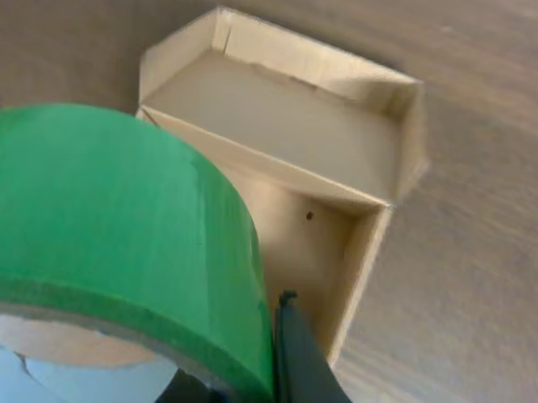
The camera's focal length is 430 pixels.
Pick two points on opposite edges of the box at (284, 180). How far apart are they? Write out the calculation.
True span ~ 19.4 cm
Endpoints: (139, 111), (385, 228)
Span in pixels = sqrt((385 - 139)**2 + (228 - 111)**2) = 272 px
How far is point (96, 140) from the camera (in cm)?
7.7
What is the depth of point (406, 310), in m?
0.37
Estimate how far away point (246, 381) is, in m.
0.06
